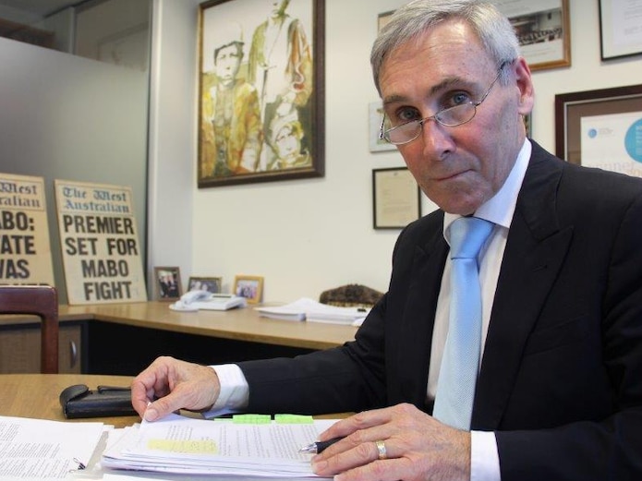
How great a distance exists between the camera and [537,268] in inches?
35.4

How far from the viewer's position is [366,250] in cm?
268

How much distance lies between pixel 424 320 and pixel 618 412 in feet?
1.17

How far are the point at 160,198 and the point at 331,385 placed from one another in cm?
242

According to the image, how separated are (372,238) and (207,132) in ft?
4.20

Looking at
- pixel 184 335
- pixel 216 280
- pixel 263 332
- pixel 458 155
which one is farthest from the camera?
pixel 216 280

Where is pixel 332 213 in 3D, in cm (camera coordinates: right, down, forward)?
(5, -13, 281)

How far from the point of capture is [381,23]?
2.65 metres

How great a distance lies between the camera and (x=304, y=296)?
2887 mm

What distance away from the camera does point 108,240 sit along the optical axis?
10.1 feet

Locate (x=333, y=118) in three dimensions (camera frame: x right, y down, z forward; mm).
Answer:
(64, -598, 2809)

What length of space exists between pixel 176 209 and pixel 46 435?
2.57m

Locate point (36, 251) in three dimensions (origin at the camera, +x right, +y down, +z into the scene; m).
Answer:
(-1.38, 0.05, 2.78)

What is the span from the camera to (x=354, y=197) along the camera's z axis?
8.97 ft

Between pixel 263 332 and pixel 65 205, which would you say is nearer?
pixel 263 332

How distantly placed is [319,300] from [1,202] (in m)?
1.57

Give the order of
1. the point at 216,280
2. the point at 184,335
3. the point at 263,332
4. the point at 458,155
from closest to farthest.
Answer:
the point at 458,155, the point at 263,332, the point at 184,335, the point at 216,280

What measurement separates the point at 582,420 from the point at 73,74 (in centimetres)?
305

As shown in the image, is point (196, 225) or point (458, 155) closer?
point (458, 155)

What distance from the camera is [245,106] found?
3.14 m

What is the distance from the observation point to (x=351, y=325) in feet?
7.09

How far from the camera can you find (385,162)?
2.63 m
